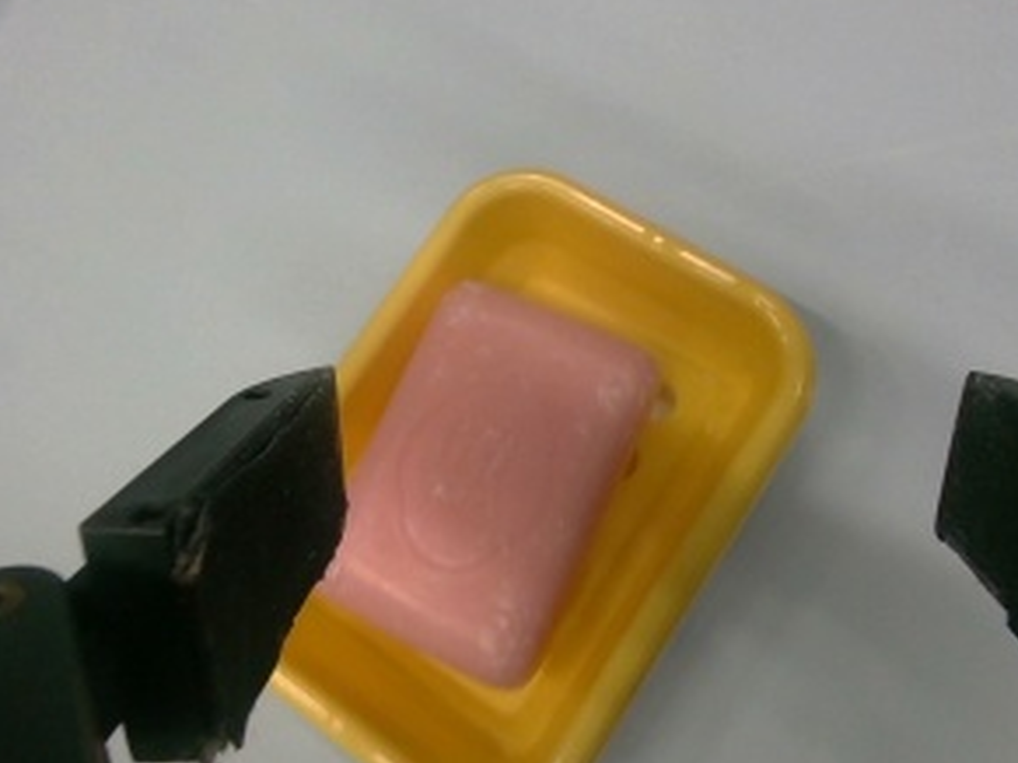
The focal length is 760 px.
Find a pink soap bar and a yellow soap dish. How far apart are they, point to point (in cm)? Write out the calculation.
Pink soap bar: pixel (519, 411), depth ~ 15.8 cm
Yellow soap dish: pixel (449, 736), depth ~ 16.2 cm
Offset in the image plane ~ 7.1 cm
Depth offset = 16.2 - 15.8 = 0.4 cm
Straight-line distance = sqrt(offset in the image plane**2 + depth offset**2) = sqrt(7.1**2 + 0.4**2) = 7.1 cm
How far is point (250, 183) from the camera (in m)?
0.226
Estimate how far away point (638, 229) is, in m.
0.171
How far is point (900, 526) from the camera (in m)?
0.185
